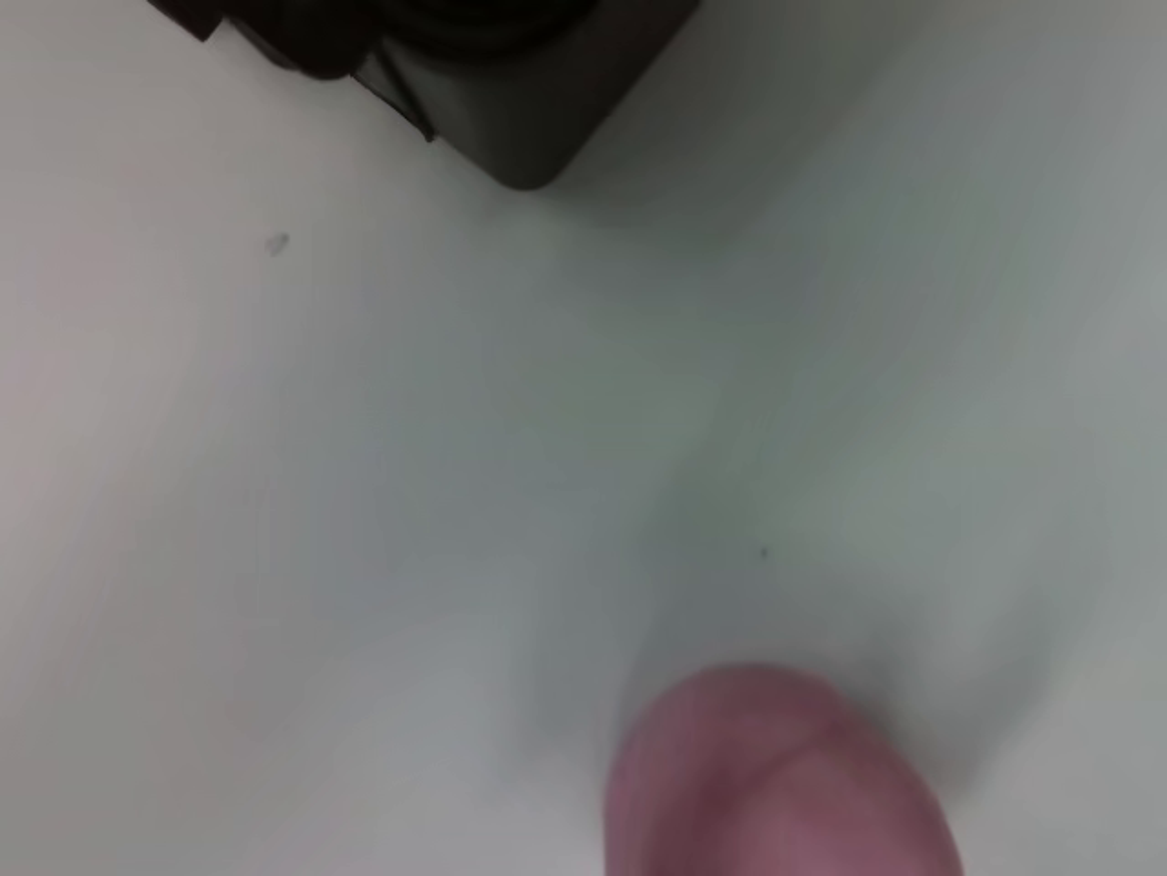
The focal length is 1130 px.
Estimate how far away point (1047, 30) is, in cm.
24.2
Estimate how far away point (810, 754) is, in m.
0.230
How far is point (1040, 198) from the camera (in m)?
0.244
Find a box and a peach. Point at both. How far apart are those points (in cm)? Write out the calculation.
Box: pixel (495, 75), depth ~ 14.7 cm
Peach: pixel (784, 776), depth ~ 22.7 cm
Difference in the image plane ~ 12.7 cm
Depth difference = 22.7 - 14.7 = 8.0 cm
Distance = sqrt(difference in the image plane**2 + depth difference**2) = sqrt(12.7**2 + 8.0**2) = 15.0 cm
